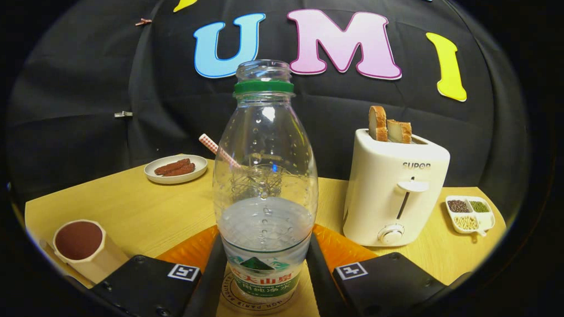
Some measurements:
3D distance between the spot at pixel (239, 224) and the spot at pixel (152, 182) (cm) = 45
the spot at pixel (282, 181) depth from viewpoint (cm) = 9
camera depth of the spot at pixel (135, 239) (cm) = 18
